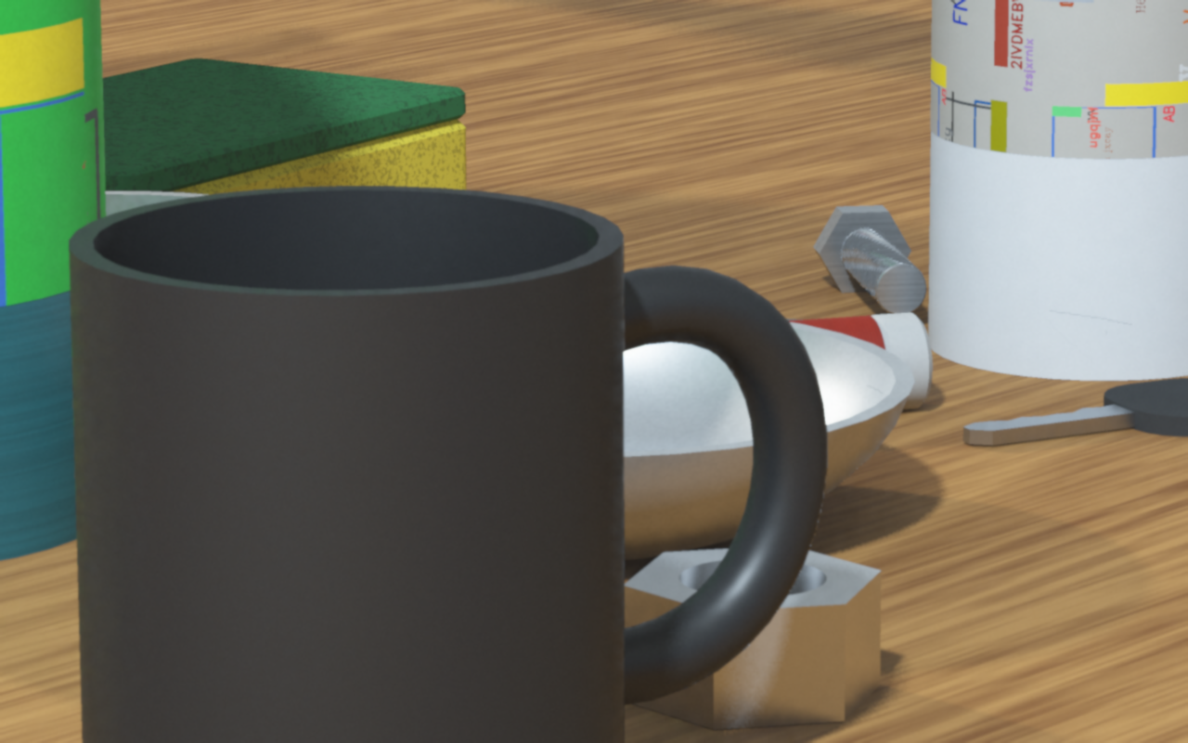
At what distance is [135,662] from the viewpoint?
613 millimetres

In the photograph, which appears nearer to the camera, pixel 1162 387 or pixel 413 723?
pixel 413 723

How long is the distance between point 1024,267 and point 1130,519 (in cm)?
10.4

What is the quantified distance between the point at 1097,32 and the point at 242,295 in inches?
12.86

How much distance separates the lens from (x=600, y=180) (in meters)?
1.090

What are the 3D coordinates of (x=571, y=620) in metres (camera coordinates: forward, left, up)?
(0.615, 0.003, -0.030)

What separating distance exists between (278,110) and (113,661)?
1.319 ft

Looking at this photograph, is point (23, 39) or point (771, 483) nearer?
point (771, 483)

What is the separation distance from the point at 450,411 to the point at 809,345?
240 mm

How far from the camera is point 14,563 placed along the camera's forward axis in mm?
784

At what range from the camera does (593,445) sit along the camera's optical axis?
615mm

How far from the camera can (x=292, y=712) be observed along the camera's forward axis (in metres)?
0.604

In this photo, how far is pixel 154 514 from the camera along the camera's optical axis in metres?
0.606

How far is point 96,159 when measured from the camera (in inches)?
31.33

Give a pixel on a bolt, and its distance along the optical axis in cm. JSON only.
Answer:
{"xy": [871, 257], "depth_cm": 95.3}

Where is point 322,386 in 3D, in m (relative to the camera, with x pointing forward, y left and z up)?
(0.595, 0.032, -0.002)

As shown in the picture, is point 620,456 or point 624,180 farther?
point 624,180

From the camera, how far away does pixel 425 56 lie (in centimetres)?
125.0
